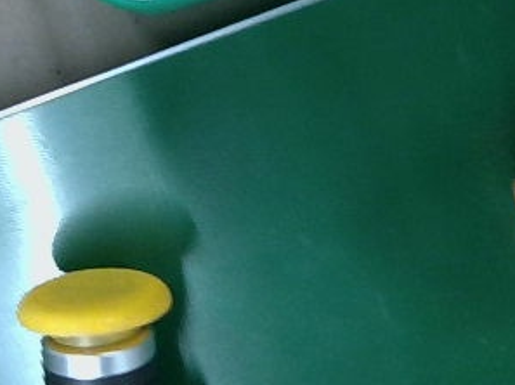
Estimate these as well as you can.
A ruler laid along the yellow button seen at x=101, y=300 would read about 0.037 m.
